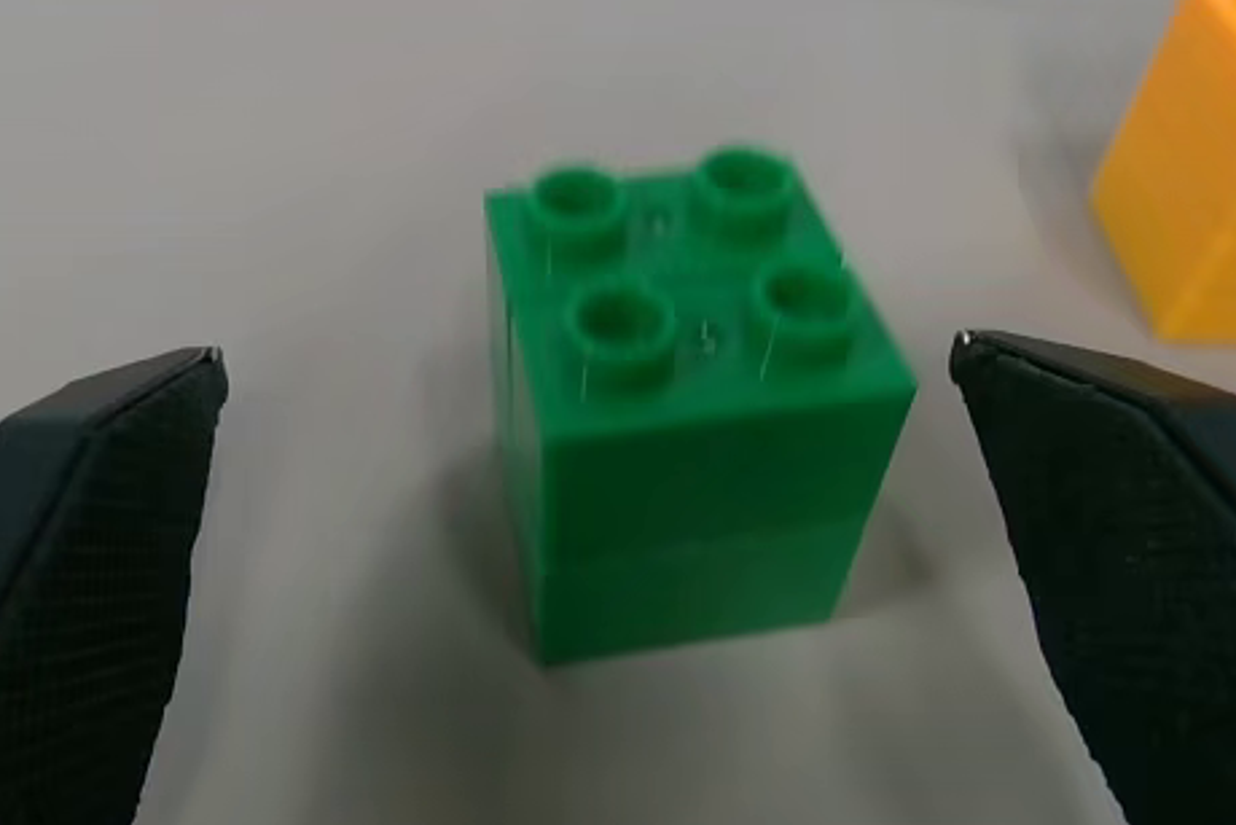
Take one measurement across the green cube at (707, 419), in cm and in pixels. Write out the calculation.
True span ≈ 4.7 cm
Edge pixels: (669, 174), (740, 628)
Span in pixels = sqrt((740 - 669)^2 + (628 - 174)^2) = 460 px
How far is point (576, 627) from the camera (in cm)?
10.6
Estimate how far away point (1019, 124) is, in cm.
17.1
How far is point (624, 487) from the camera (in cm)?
9.2
